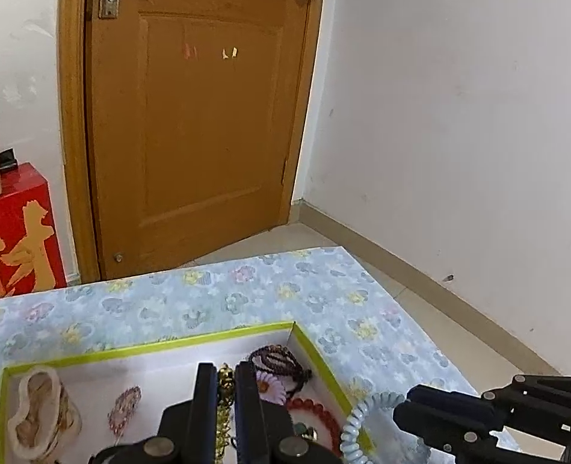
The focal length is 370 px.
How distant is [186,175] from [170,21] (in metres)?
0.474

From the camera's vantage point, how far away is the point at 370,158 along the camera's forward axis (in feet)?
4.437

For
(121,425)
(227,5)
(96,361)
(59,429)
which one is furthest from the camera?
(227,5)

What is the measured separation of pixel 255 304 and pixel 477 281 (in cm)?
104.9

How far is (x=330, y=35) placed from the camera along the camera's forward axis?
1.299m

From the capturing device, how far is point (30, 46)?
0.610 m

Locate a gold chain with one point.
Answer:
(225,417)

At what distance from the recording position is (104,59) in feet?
2.415

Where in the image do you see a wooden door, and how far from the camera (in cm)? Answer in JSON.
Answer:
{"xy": [194, 105], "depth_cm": 100.2}

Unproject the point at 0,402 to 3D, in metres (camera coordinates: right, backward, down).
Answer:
(-0.219, -0.201, 0.129)

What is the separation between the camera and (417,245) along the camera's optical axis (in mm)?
1312

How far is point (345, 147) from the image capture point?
1421 millimetres

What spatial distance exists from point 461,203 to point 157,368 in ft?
3.692

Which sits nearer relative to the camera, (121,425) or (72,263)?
(121,425)

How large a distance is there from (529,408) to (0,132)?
97.2cm

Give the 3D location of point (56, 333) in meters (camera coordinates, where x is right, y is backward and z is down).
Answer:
(-0.230, -0.312, 0.099)

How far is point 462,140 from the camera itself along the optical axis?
1081 millimetres

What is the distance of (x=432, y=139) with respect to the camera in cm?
115.8
